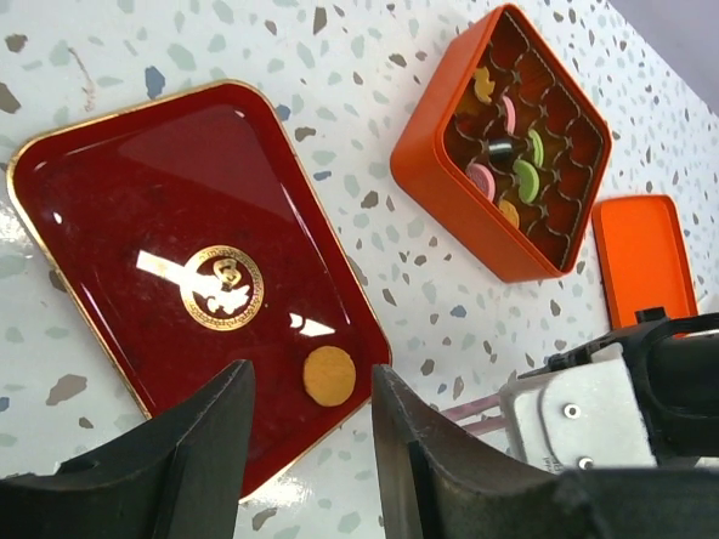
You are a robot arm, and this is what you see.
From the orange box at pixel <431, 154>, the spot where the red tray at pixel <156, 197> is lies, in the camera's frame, 184 mm left, 44 mm down and 60 mm back.
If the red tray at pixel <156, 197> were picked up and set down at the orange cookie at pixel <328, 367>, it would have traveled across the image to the right.
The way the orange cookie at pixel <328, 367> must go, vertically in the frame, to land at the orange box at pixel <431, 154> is up.
